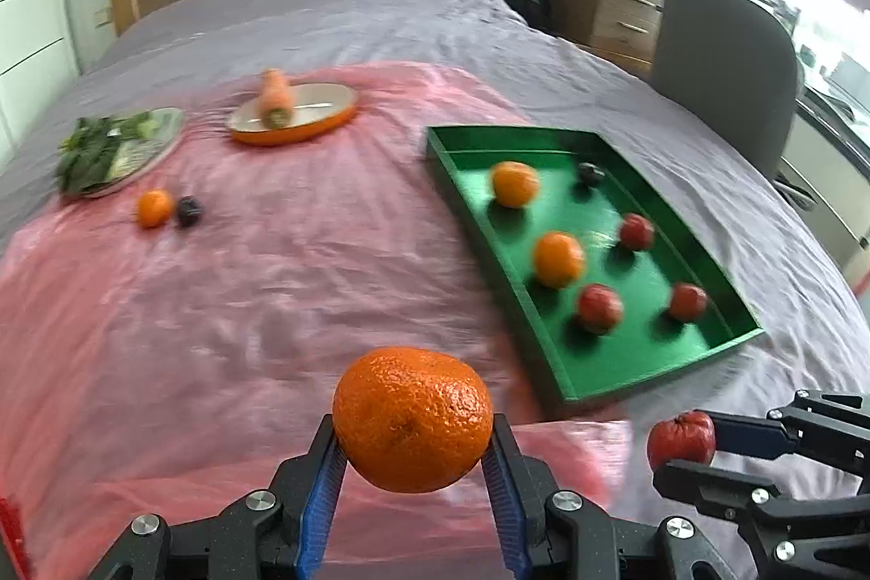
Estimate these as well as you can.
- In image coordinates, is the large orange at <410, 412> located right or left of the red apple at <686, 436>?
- Left.
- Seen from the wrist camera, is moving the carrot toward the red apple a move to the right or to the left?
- Right.
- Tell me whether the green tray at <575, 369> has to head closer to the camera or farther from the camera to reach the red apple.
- Closer.
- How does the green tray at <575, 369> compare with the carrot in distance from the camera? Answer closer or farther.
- Closer.
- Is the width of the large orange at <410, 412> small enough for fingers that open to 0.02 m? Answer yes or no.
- No.
